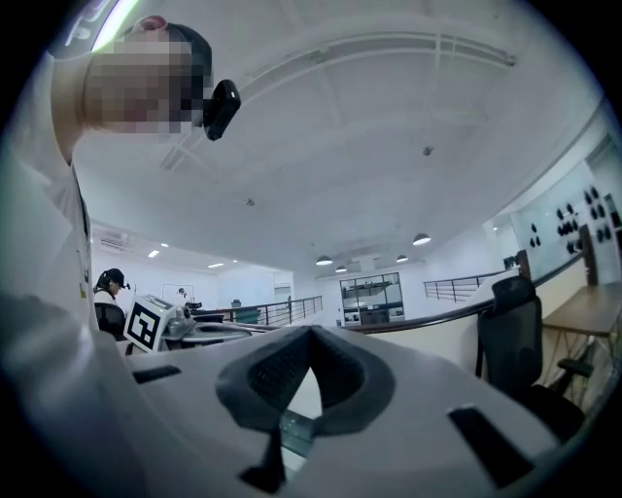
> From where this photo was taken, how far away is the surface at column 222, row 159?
The surface at column 222, row 159 sits about 204 cm away.
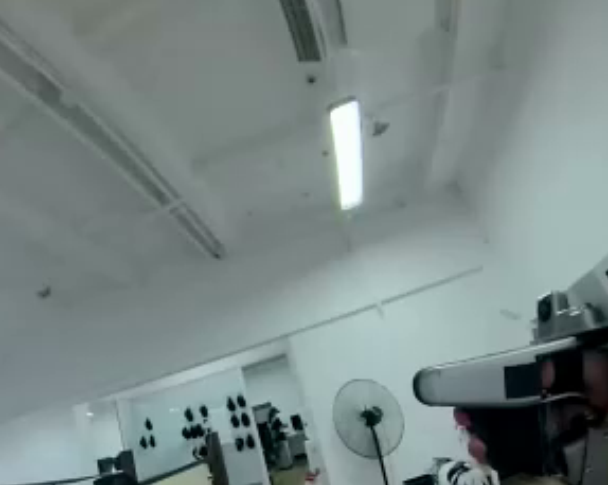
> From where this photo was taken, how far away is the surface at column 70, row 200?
The surface at column 70, row 200 sits about 250 cm away.
